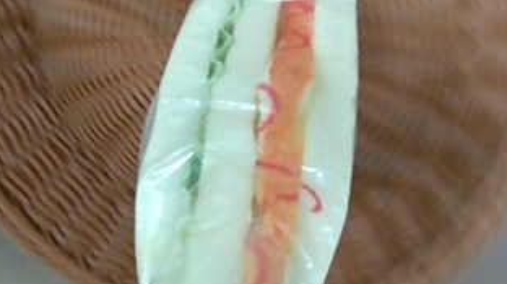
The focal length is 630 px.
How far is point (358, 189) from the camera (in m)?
0.322
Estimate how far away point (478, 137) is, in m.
0.281
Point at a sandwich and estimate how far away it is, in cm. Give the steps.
Location: (249, 193)
Edge pixels: (135, 220), (336, 243)
Span in pixels = √((336 - 135)² + (243 - 220)²) = 202 px
True span ≈ 4.6 cm
Distance from the camera = focal length × true span / span in pixels = 630 × 4.6 / 202 = 14.3 cm
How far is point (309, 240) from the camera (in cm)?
13.9
